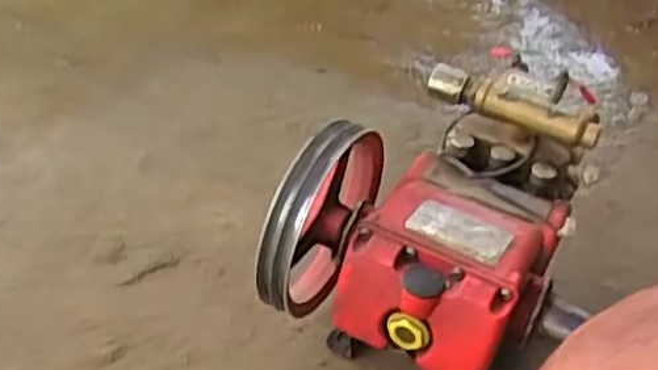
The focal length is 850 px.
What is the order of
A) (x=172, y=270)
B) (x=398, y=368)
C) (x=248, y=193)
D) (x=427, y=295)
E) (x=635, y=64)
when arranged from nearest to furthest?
(x=427, y=295) < (x=398, y=368) < (x=172, y=270) < (x=248, y=193) < (x=635, y=64)

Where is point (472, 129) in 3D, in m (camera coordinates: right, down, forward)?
(0.144, -0.056, 0.856)

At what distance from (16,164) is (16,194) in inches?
2.30

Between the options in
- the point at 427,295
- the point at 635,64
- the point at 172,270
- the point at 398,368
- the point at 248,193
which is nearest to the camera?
the point at 427,295

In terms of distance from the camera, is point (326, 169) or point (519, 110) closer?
point (326, 169)

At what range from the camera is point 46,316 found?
0.820 meters

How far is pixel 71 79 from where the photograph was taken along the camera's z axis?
3.730 feet

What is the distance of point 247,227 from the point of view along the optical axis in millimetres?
947

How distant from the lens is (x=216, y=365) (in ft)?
2.621

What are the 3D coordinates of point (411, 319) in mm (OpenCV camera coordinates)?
(66, 107, 677)

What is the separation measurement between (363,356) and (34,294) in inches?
13.19

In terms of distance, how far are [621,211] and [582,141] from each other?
290 mm

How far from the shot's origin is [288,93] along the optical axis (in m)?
1.195

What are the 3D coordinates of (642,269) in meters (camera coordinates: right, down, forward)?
(0.357, 0.096, 0.975)

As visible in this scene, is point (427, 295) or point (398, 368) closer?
point (427, 295)

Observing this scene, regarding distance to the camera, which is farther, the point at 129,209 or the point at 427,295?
the point at 129,209

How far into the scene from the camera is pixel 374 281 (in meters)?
0.679

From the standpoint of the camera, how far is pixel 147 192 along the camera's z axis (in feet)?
3.171

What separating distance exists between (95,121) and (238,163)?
20.2 cm

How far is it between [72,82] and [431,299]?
0.675 m

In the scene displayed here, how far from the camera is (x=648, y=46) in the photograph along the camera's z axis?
1.457 meters

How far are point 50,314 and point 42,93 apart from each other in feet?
1.270

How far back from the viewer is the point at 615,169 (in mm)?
1130
